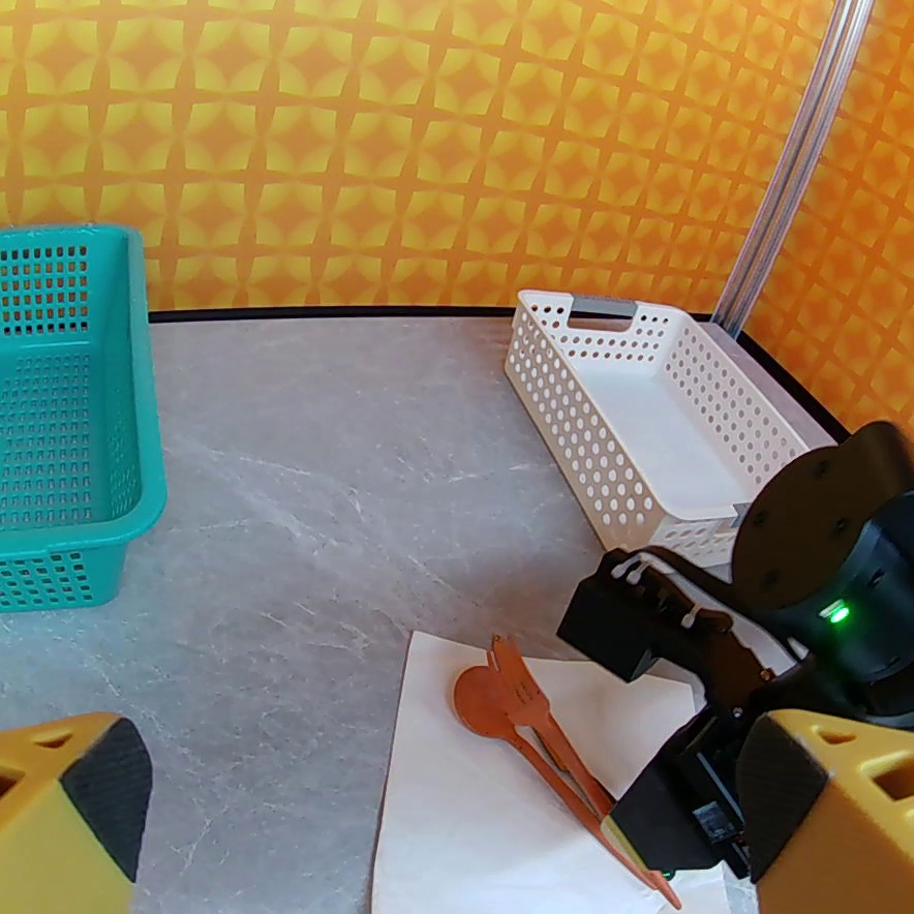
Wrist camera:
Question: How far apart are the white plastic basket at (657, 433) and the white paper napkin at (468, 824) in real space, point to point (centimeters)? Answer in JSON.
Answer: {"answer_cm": 43.5}

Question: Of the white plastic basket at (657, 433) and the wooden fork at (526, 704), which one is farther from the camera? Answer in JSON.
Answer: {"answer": "white plastic basket"}

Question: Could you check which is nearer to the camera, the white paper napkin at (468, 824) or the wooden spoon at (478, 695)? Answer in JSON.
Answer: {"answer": "white paper napkin"}

